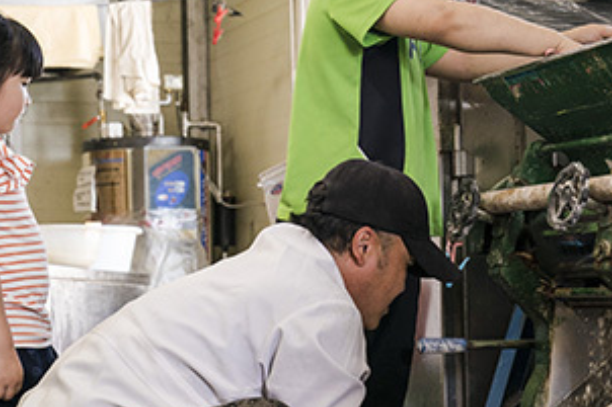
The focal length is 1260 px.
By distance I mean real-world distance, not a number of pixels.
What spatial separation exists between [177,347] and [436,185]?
95cm

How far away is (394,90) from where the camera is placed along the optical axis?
9.09 ft

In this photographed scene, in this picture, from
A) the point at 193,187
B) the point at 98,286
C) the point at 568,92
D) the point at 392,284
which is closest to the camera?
the point at 392,284

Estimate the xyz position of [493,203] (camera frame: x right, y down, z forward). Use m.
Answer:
(0.42, 0.00, 2.82)

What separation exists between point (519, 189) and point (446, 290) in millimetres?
515

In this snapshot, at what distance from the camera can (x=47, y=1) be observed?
7.21 m

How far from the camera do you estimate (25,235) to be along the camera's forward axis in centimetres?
276

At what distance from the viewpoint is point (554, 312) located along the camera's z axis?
9.58 feet

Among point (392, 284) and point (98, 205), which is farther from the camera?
point (98, 205)

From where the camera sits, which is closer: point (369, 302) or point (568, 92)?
point (369, 302)

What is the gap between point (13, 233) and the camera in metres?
2.73

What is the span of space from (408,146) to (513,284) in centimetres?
42

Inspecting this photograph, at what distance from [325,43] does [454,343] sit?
74 cm

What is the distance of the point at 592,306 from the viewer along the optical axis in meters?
2.83

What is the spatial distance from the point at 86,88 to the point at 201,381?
265 inches

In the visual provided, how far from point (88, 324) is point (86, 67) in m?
2.13

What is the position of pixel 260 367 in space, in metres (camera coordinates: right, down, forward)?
(-0.08, 0.27, 2.11)

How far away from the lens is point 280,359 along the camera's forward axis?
2070 millimetres

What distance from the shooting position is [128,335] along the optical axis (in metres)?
2.11

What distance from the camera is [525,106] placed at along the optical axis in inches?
115

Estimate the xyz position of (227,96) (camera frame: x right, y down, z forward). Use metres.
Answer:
(-0.52, -0.71, 8.41)

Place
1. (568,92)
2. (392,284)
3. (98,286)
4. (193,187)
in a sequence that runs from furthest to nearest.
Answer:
(193,187) > (98,286) > (568,92) > (392,284)

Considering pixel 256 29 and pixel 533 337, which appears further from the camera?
pixel 256 29
